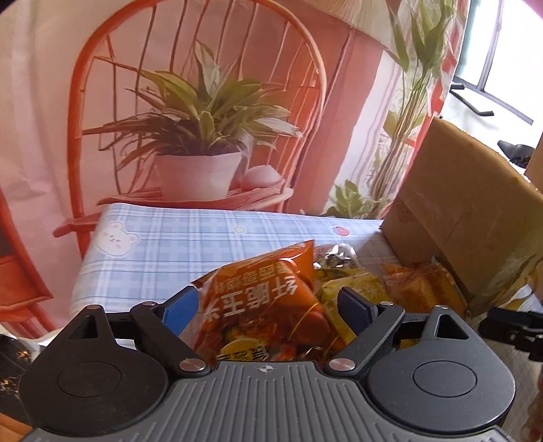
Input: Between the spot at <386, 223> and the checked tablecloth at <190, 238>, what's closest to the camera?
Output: The checked tablecloth at <190, 238>
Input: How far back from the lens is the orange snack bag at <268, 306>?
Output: 142 millimeters
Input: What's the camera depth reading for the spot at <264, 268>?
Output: 163 millimeters
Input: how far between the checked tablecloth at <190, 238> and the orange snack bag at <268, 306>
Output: 190 millimeters
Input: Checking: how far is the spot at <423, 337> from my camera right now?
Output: 66 millimeters
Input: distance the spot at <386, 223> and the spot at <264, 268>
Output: 308 millimeters
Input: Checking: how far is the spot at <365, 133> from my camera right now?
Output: 514 millimeters
